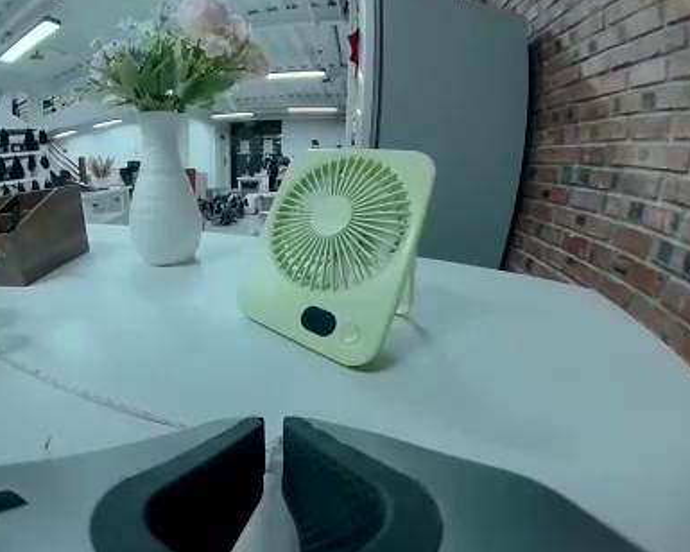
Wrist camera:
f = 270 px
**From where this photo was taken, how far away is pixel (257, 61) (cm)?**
Estimated at 27.9 centimetres.

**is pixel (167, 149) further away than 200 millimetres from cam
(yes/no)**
yes

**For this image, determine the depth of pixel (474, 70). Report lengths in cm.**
Roughly 73.7 centimetres.

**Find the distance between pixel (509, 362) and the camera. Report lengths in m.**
Somewhere near 0.217 metres.

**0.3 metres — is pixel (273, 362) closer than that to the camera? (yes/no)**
yes

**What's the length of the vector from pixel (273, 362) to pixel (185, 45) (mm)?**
About 341 millimetres, straight-line.

